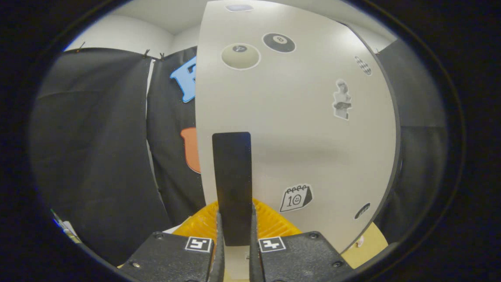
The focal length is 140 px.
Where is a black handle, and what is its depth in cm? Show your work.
Location: (233, 182)
Opposite edges: (216, 190), (251, 188)
Apparent size = sqrt((251 - 216)**2 + (190 - 188)**2) = 35 px
Real size ~ 3.0 cm
Depth = focal length * real size / apparent size = 140 * 3.0 / 35 = 12.0 cm
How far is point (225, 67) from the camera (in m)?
0.136
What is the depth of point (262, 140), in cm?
14.2
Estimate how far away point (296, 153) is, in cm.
14.1
